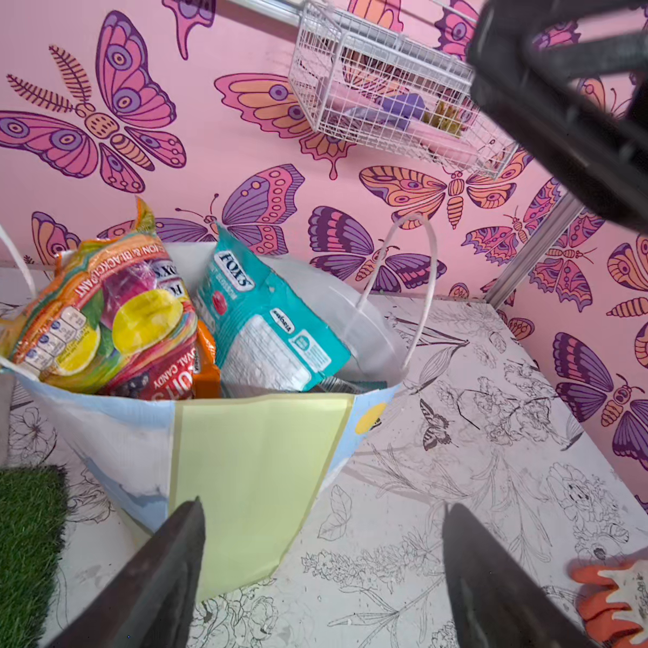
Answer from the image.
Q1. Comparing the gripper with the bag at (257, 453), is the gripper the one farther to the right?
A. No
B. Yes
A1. B

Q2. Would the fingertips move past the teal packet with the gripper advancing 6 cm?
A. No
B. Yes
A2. A

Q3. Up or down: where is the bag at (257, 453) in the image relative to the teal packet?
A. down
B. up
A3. A

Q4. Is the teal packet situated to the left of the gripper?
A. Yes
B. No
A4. A

